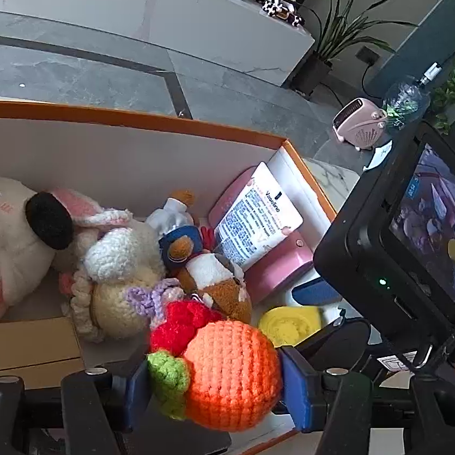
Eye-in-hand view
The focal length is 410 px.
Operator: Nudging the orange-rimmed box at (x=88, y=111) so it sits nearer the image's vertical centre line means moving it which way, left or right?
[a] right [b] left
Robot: a
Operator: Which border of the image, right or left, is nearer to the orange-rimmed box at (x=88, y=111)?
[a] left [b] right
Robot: a
